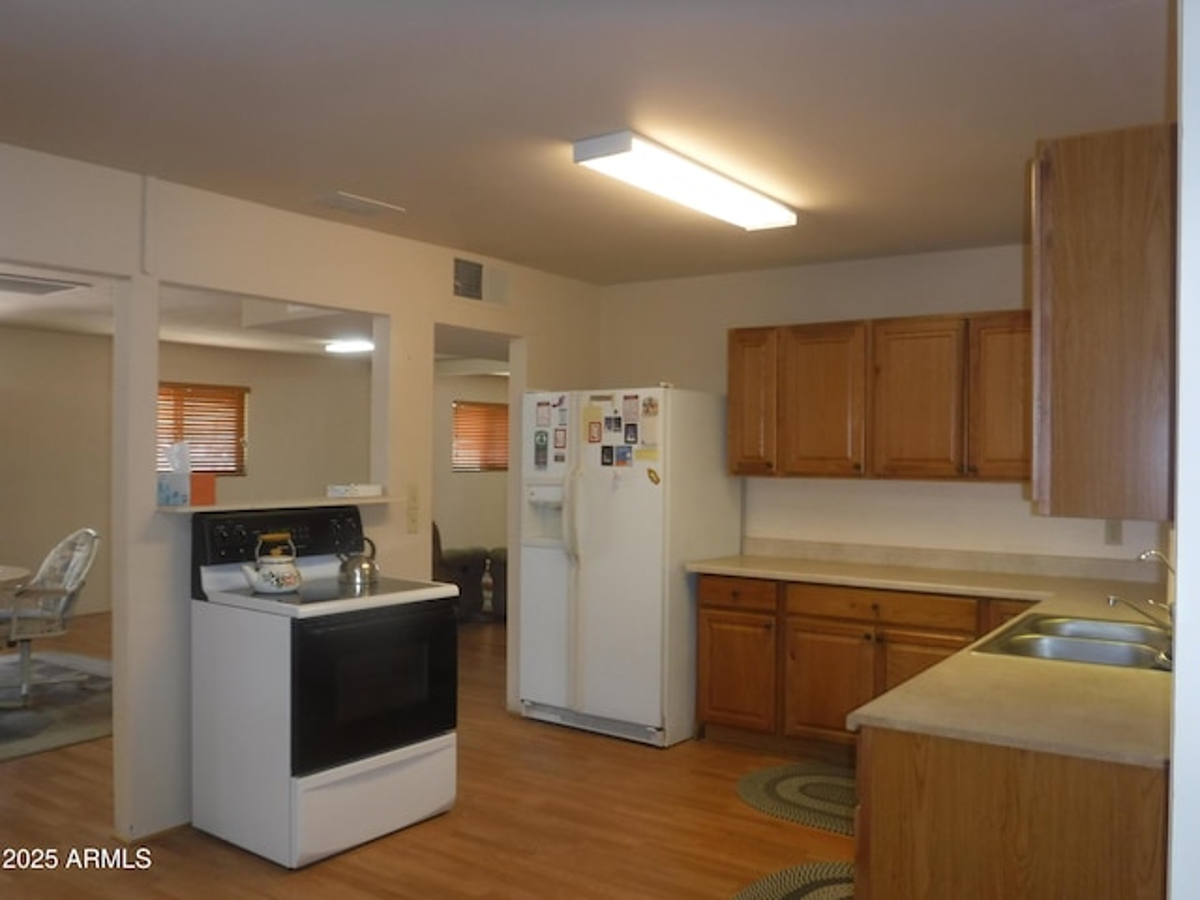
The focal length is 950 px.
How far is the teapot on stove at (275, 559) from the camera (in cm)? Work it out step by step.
Opposite edges: (272, 532), (272, 594)
True span ≈ 23.4 cm
Span in pixels = 594 - 532 = 62 px
Depth = focal length * true span / span in pixels = 950 * 23.4 / 62 = 358.5 cm
